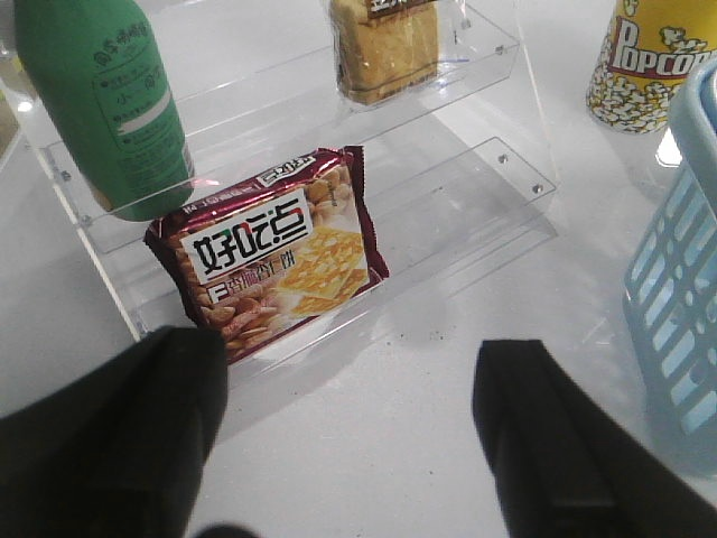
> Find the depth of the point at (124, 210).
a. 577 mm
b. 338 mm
b
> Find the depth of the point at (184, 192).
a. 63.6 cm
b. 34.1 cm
b
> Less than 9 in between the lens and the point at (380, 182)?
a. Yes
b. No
b
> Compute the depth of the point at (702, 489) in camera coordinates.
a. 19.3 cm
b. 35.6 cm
b
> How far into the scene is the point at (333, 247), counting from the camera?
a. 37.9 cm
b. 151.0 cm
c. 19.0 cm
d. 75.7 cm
a
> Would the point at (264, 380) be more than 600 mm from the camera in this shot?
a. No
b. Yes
a
